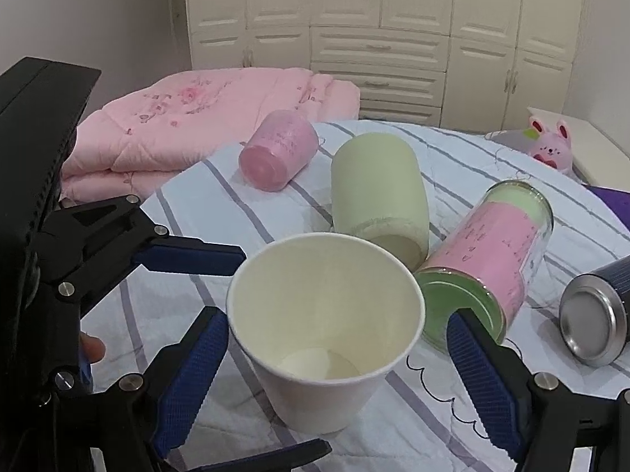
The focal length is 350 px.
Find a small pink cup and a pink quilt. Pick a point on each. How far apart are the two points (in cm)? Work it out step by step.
Small pink cup: pixel (284, 143), depth ≈ 32.9 cm
Pink quilt: pixel (147, 136), depth ≈ 83.0 cm
Offset across the image ≈ 49.6 cm
Depth offset = 83.0 - 32.9 = 50.1 cm
Total distance = √(offset across the image² + depth offset²) = √(49.6² + 50.1²) = 70.5 cm
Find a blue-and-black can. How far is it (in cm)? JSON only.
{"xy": [611, 305], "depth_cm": 15.6}
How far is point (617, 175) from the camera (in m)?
0.958
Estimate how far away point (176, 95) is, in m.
1.140
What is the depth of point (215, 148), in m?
0.831
